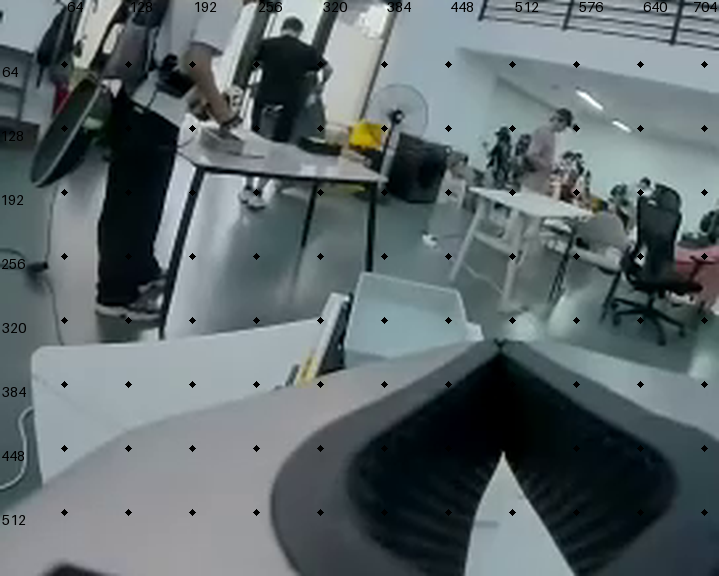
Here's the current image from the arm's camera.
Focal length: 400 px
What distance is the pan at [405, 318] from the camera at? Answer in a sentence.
The pan at [405, 318] appears at a camera distance of 0.66 m.
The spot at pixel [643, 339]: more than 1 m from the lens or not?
yes
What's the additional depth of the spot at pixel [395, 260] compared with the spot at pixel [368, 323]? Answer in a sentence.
Along the optical axis, the spot at pixel [395, 260] is offset behind the spot at pixel [368, 323] by 2.51 m.
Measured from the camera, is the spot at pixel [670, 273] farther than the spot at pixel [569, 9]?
no
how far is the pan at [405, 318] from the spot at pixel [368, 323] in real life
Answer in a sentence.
A straight line from the spot at pixel [368, 323] to the pan at [405, 318] would be 0.06 m long.
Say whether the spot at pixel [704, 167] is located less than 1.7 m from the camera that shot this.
no
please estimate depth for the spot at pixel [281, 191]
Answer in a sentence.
In this image, the depth of the spot at pixel [281, 191] is roughly 3.98 m.
